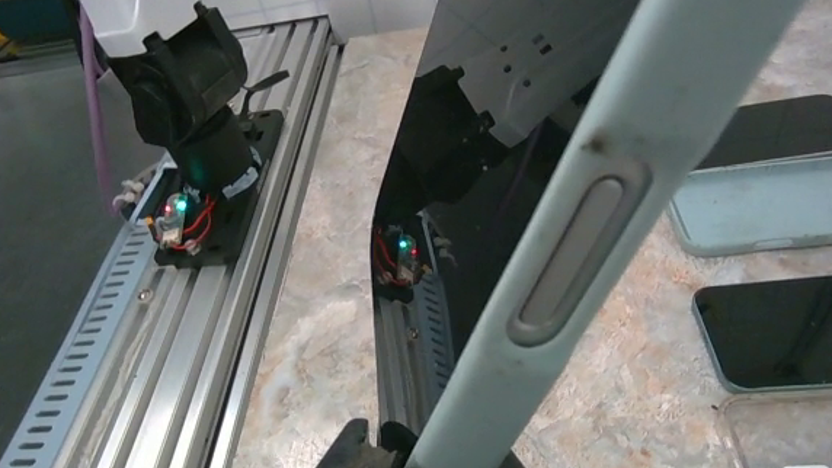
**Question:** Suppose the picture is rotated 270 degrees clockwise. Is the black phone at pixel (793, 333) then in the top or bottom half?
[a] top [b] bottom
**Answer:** [a]

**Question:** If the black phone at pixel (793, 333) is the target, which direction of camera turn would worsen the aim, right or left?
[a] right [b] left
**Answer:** [b]

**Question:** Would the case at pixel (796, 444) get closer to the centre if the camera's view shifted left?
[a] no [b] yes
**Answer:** [a]

